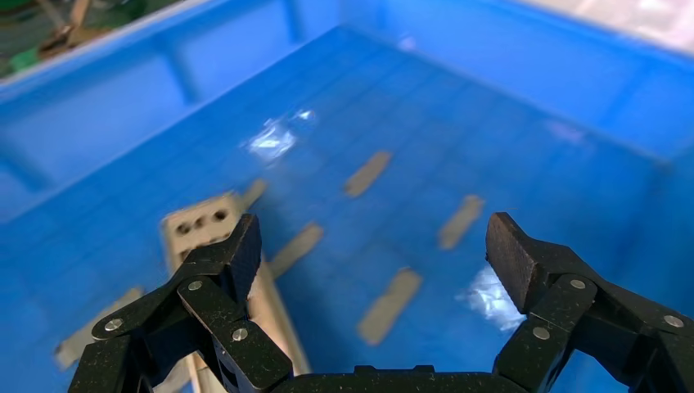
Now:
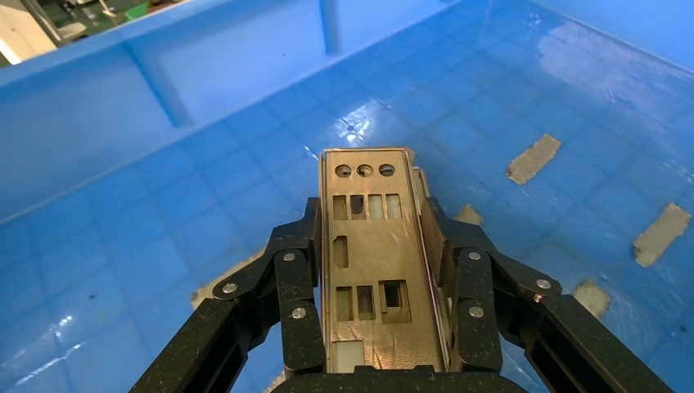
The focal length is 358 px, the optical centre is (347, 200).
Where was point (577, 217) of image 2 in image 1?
[400, 217]
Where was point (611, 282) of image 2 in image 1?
[424, 267]
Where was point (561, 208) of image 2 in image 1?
[388, 211]
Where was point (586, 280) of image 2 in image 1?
[403, 269]
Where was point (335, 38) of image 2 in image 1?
[193, 88]
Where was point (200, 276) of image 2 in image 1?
[63, 329]
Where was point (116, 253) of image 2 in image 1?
out of view
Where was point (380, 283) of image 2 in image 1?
hidden
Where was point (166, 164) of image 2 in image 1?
[29, 228]
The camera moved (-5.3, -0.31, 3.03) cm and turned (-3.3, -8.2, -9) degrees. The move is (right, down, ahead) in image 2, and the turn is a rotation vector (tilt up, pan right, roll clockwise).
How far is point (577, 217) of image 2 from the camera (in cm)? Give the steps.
Match in image 1: (400, 217)
Lens distortion: small
Without the rotation = (400, 217) rotated by (3.3, 8.2, 9) degrees = (452, 209)
Disparity in x = 452 − 577 = -125 px
Pixels from centre = 452 − 347 = 105 px
Depth = (focal length × move right − pixels from centre × move ahead) ÷ disparity = (358 × (-5.3) − 105 × 3.03) ÷ (-125) = (-1897.4 − 318.15) ÷ (-125) = -2215.55 ÷ (-125) = 17.7 cm
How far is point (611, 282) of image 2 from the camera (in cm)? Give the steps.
Match in image 1: (424, 267)
Lens distortion: small
Without the rotation = (424, 267) rotated by (3.3, 8.2, 9) degrees = (468, 264)
Disparity in x = 468 − 611 = -143 px
Pixels from centre = 468 − 347 = 121 px
Depth = (focal length × move right − pixels from centre × move ahead) ÷ disparity = (358 × (-5.3) − 121 × 3.03) ÷ (-143) = (-1897.4 − 366.63) ÷ (-143) = -2264.03 ÷ (-143) = 15.8 cm
